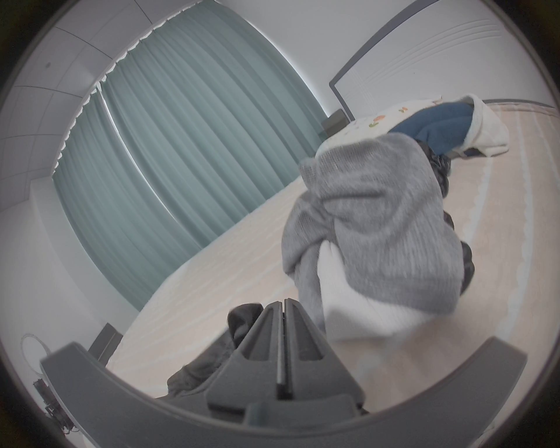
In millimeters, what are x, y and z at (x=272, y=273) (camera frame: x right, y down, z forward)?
(-12, 95, 281)

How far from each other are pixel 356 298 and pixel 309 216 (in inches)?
4.50

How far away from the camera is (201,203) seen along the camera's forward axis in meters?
1.286

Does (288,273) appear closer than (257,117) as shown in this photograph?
Yes

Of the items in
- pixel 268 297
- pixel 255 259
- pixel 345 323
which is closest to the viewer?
pixel 345 323

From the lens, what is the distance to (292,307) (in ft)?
0.262

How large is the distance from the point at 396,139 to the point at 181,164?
149.5cm

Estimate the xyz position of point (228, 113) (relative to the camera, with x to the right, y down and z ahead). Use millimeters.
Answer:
(-436, -941, 1084)

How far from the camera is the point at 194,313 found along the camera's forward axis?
318 mm

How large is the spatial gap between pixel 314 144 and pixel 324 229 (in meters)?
1.395

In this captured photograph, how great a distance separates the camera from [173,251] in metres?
1.378

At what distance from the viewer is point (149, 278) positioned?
143.1 cm

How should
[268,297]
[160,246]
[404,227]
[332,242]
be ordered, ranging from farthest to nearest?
1. [160,246]
2. [268,297]
3. [332,242]
4. [404,227]

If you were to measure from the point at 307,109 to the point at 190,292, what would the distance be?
1.609 meters

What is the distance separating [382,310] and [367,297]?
15mm

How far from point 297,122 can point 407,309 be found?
4.982ft

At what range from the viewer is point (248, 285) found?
295mm

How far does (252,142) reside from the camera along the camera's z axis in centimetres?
120.2

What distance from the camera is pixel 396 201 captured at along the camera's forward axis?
3.44 inches

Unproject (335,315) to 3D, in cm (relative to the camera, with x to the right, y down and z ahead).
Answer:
(4.9, 8.0, 11.5)

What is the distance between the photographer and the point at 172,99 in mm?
932

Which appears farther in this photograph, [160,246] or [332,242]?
[160,246]

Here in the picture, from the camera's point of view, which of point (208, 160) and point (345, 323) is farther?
point (208, 160)
